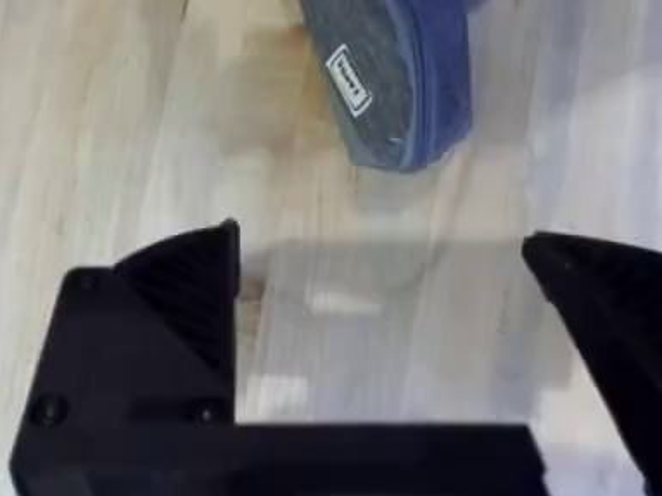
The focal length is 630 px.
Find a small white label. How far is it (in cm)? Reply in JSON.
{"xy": [356, 95], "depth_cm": 35.2}
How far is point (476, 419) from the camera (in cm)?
35.6
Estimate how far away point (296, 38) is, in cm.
41.1
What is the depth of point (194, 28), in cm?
42.6
